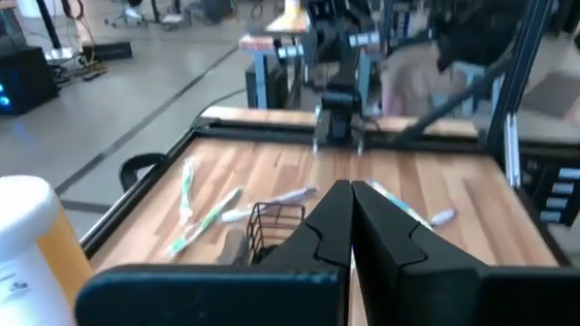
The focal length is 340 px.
Operator: For the fingers to point straight at the white cap near (23, 207), how much horizontal and vertical travel is needed?
Robot: left 28.0 centimetres, down 10.3 centimetres
Operator: I want to know how far the white cap near (23, 207) is from the camera.
Robot: 30.2 centimetres
